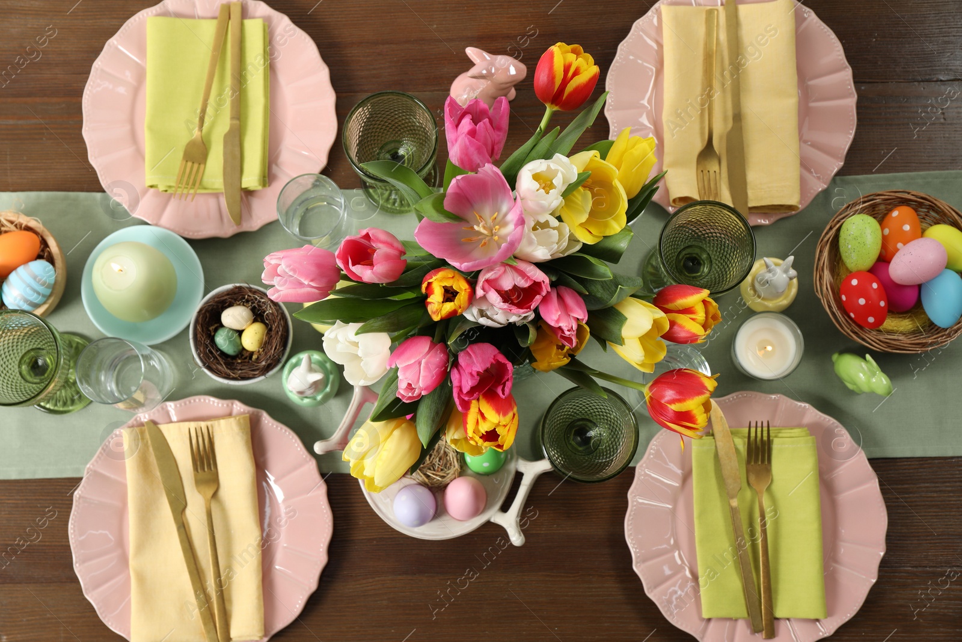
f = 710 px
Operator: Planning a pinch grasp: is the ceramic bowl with nest at pixel [243, 356] narrower than the 0.042 metres finger gap?
Robot: no
Operator: The green cloth napkin at pixel [782, 529]: how wide? (Unit: m)
Robot: approximately 0.129 metres
Operator: Could you tell me the width of the green drinking glass at pixel [392, 142]? (Unit: m)
Robot: approximately 0.093 metres
Operator: Check the length of the gold knife at pixel [736, 513]. (Unit: m)
Robot: approximately 0.236 metres
Operator: Camera distance of the ceramic bowl with nest at pixel [243, 356]? (Unit: m)
Robot: approximately 0.745 metres
Operator: What distance is there between the gold fork at pixel [708, 151] and the green drinking glass at pixel [392, 142]? (Unit: m)
Robot: approximately 0.332 metres
